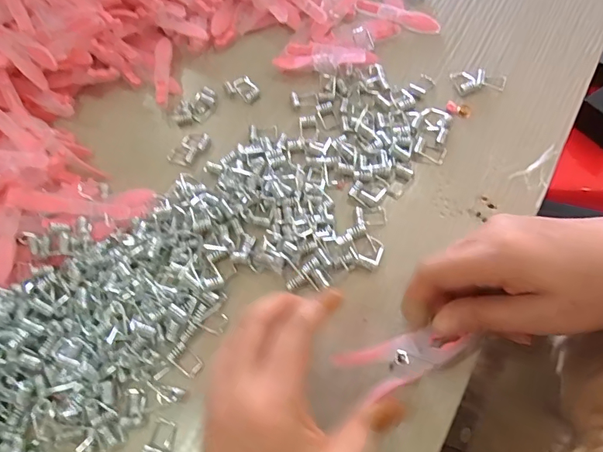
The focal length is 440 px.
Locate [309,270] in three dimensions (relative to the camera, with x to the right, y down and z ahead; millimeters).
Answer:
(5, 30, 297)

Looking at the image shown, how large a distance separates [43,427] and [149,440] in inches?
2.71

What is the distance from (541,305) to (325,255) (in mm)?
135

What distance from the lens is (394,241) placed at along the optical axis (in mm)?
303

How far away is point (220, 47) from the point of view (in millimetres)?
412

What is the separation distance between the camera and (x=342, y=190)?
1.074 feet

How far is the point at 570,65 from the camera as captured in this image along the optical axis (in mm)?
354

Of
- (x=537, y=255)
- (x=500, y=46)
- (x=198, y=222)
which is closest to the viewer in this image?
(x=537, y=255)

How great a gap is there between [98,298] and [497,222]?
0.839 ft

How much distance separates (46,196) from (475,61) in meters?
0.35

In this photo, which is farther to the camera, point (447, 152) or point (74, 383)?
point (447, 152)

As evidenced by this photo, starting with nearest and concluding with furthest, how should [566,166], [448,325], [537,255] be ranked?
[537,255]
[448,325]
[566,166]

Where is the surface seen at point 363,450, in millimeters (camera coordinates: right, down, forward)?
(29, 104, 205)

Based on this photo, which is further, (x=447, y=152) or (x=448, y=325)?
(x=447, y=152)

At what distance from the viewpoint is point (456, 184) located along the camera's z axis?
0.32m

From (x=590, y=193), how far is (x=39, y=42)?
26.60 inches

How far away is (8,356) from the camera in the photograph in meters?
0.28

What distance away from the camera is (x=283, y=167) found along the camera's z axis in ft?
1.09

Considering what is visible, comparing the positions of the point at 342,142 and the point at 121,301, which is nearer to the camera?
the point at 121,301

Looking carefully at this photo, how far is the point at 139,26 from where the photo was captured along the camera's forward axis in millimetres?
415

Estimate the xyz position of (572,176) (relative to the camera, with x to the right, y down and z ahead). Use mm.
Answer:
(414, -75, 674)

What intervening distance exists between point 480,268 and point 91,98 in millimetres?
369

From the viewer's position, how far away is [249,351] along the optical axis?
0.709 ft
